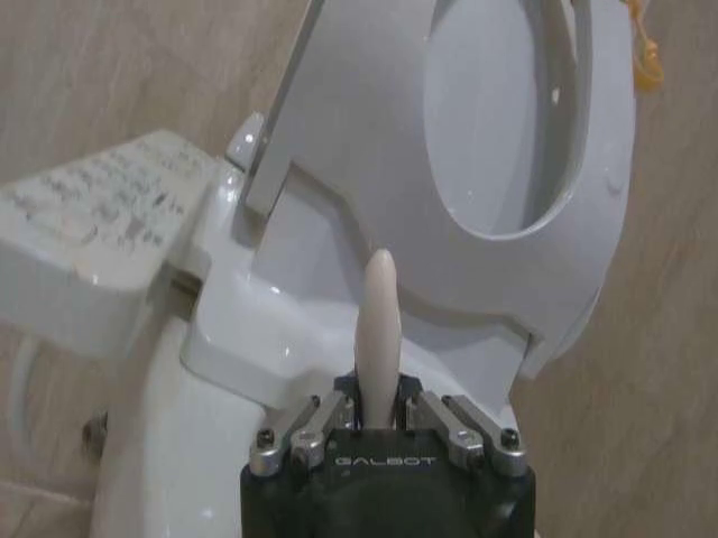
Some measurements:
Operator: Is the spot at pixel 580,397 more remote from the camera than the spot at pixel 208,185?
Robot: yes
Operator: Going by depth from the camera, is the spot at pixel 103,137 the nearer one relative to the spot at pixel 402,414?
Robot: no
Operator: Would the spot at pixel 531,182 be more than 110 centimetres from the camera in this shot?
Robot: no
